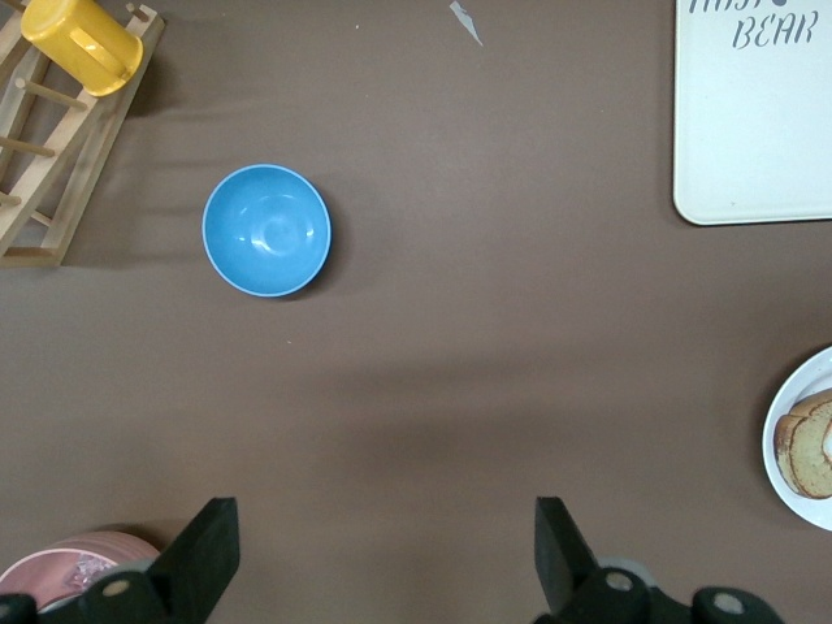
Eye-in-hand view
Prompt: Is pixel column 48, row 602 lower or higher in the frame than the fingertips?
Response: lower

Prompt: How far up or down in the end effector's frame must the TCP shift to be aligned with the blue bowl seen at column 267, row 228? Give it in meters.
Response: up 0.126 meters

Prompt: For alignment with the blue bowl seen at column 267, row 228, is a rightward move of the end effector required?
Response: no

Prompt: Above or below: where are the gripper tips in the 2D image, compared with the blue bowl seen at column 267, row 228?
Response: below

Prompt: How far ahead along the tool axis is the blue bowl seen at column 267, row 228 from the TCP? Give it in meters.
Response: 0.401 meters

